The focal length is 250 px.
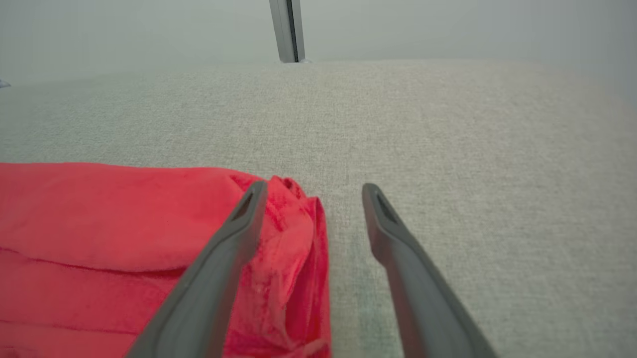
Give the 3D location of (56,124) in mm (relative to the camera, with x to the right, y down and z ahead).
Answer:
(-274, -55, 243)

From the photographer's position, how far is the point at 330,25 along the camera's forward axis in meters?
0.526

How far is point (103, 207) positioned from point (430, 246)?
0.201 metres

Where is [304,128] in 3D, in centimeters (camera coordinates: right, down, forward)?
(-1.0, -4.1, 20.3)

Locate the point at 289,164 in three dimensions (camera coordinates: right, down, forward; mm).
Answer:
(-19, -9, 175)

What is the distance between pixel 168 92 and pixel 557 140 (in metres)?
0.370

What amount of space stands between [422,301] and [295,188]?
104mm

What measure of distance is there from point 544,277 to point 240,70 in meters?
0.342

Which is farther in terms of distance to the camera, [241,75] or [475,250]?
[241,75]

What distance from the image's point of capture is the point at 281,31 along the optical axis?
545mm

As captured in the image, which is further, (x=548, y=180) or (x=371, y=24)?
(x=371, y=24)

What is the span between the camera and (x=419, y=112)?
21.0cm

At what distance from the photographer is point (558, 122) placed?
0.638 feet

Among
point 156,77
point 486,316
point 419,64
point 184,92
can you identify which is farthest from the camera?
point 156,77

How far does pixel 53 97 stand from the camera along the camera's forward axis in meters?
0.302

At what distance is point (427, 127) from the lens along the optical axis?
19.5cm

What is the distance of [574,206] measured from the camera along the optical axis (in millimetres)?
140

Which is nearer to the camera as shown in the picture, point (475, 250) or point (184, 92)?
point (475, 250)

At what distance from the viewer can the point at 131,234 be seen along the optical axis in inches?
5.44

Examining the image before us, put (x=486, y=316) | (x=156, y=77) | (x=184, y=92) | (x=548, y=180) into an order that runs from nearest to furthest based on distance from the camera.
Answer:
(x=486, y=316) < (x=548, y=180) < (x=184, y=92) < (x=156, y=77)

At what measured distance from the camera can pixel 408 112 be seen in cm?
21.2

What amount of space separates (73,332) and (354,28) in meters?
0.611

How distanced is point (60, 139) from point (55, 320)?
19.0cm
